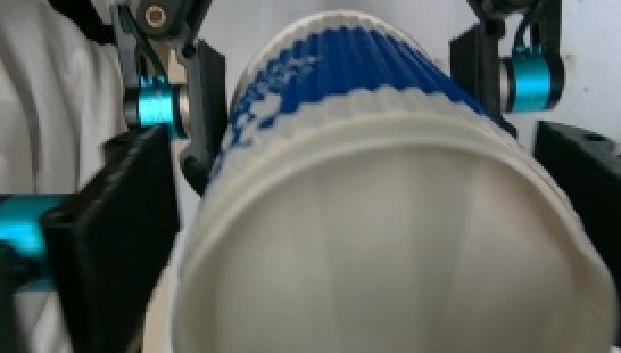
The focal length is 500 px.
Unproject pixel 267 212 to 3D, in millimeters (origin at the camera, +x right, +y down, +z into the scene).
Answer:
(-5, 5, 62)

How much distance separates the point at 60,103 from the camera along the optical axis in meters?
0.330

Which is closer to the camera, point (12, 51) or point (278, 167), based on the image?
point (278, 167)

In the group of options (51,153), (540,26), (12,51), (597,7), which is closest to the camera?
(540,26)

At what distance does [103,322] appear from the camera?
0.245 feet

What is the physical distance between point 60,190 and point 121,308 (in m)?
0.261

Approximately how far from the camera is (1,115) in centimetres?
29.1

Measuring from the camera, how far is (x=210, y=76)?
129 millimetres

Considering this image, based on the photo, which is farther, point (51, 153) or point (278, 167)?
point (51, 153)

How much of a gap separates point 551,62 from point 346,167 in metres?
0.095

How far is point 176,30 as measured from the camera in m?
0.124

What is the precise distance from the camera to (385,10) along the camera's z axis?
0.284 m

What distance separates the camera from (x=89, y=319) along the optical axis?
7.3 centimetres

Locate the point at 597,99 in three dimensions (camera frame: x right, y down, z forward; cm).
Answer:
(15.1, -4.1, 25.8)

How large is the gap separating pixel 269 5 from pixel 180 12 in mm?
178

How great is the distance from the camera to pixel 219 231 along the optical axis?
6.2 cm

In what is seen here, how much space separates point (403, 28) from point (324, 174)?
240 mm

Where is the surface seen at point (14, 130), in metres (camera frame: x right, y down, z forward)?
(-0.175, -0.027, 0.292)

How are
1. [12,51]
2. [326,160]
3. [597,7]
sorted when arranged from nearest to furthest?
[326,160] → [597,7] → [12,51]

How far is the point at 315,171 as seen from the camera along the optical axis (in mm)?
60

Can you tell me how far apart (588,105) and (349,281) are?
9.56 inches

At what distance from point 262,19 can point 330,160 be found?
248mm

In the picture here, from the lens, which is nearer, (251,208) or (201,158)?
(251,208)
